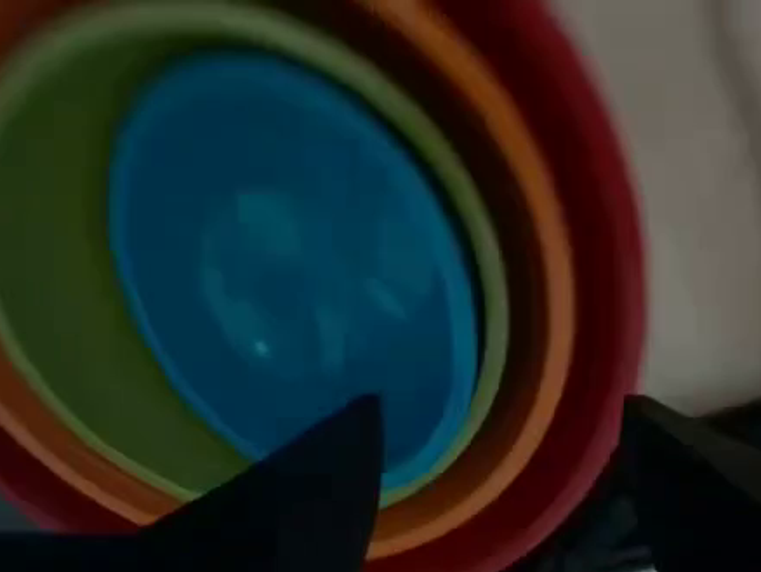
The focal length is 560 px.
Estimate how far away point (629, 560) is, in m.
0.31
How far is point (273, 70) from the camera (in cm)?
17.1
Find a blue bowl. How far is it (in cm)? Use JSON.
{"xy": [294, 277], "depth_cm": 22.3}
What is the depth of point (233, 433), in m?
0.25
